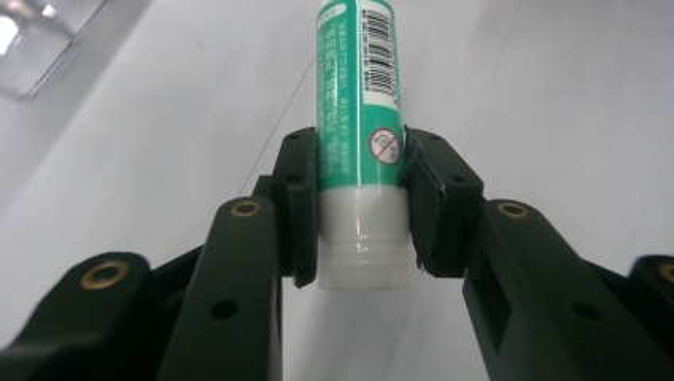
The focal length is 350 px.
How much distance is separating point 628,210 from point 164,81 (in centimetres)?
24.1

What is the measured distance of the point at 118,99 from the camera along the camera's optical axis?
0.575 feet

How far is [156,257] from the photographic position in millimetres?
155

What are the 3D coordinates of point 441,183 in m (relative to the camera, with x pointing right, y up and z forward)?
(0.021, 0.002, 0.071)

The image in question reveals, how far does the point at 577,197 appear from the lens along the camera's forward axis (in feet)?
0.551

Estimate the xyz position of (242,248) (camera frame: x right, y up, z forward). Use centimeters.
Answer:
(-1.7, -1.0, 6.2)

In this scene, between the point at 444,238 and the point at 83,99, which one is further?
the point at 83,99

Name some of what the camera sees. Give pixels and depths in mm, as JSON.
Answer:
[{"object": "green-and-white glue stick", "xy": [358, 119], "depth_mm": 82}]

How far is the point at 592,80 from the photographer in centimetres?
18.6

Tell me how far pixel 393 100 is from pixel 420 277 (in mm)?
96

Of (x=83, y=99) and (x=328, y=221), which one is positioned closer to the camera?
(x=328, y=221)

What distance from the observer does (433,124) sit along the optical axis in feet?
0.577

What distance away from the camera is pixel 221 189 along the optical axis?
0.539 feet

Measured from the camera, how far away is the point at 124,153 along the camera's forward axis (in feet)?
0.551

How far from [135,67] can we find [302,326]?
0.157 m

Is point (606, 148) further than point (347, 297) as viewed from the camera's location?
Yes

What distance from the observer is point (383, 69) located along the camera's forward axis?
8.7 cm
